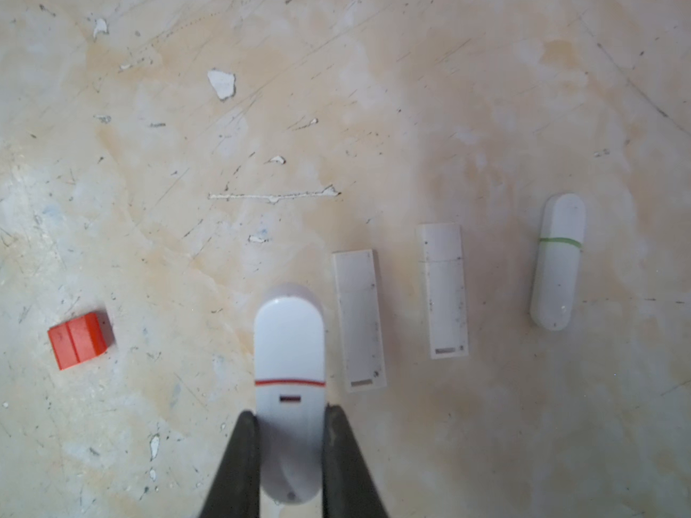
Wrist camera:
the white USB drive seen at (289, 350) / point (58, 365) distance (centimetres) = 10.6
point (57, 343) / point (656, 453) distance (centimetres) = 28.2
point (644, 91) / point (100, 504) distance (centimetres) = 31.4
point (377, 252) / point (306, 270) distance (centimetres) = 3.4
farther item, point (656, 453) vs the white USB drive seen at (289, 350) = point (656, 453)
